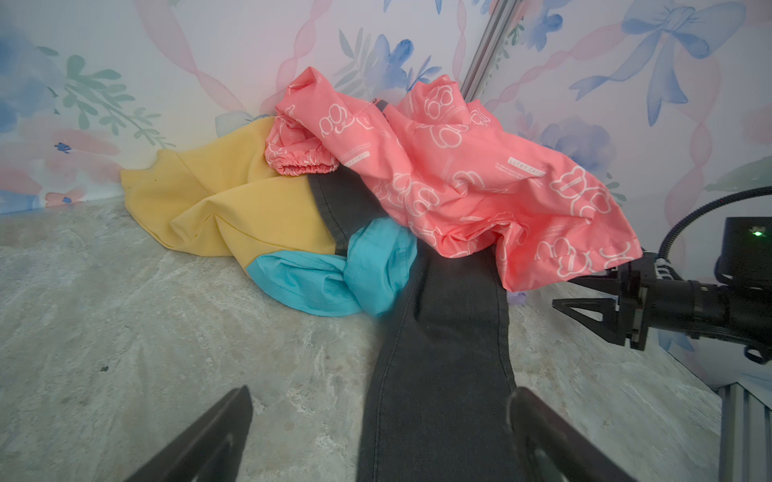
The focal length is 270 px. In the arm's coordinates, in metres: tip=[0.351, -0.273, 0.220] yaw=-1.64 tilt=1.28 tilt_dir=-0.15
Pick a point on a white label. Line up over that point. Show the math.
White label: pixel (513, 161)
Spot straight below the gripper: below the picture
Offset right in the picture ≈ 0.140 m
Offset up in the picture ≈ 0.216 m
Picture right, in the arm's axes = (cos(yaw), sin(yaw)) = (cos(-1.64), sin(-1.64)) = (-0.069, -0.998)
Picture up, in the arm's axes = (-sin(yaw), cos(yaw)) = (0.998, -0.069)
Move = offset right * picture right + offset up * picture up = 0.140 * (-0.069, -0.998) + 0.216 * (0.998, -0.069) = (0.206, -0.155) m
Goal = tip + move = (0.351, -0.273) + (0.206, -0.155) = (0.557, -0.428) m
Distance to move = sqrt(0.206^2 + (-0.155)^2) = 0.258 m
Lined up already (within 0.02 m)? 0.258 >= 0.02, so no
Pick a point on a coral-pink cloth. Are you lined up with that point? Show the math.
Coral-pink cloth: pixel (462, 181)
Spot straight below the gripper: below the picture
Offset right in the picture ≈ 0.105 m
Offset up in the picture ≈ 0.223 m
Picture right, in the arm's axes = (cos(yaw), sin(yaw)) = (cos(-1.64), sin(-1.64)) = (-0.069, -0.998)
Picture up, in the arm's axes = (-sin(yaw), cos(yaw)) = (0.998, -0.069)
Move = offset right * picture right + offset up * picture up = 0.105 * (-0.069, -0.998) + 0.223 * (0.998, -0.069) = (0.215, -0.120) m
Goal = tip + move = (0.351, -0.273) + (0.215, -0.120) = (0.566, -0.393) m
Distance to move = sqrt(0.215^2 + (-0.120)^2) = 0.246 m
Lined up (within 0.02 m)? 0.246 >= 0.02, so no
